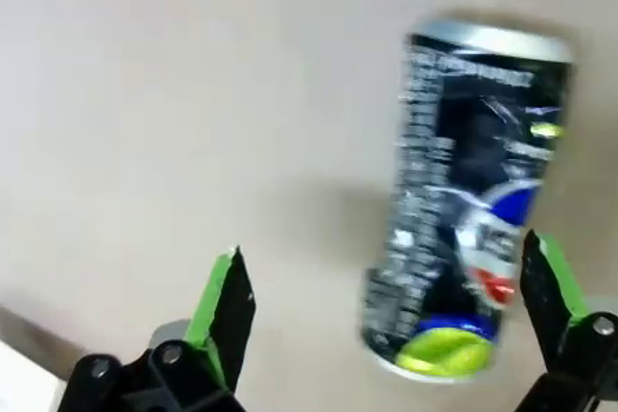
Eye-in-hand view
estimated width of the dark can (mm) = 41
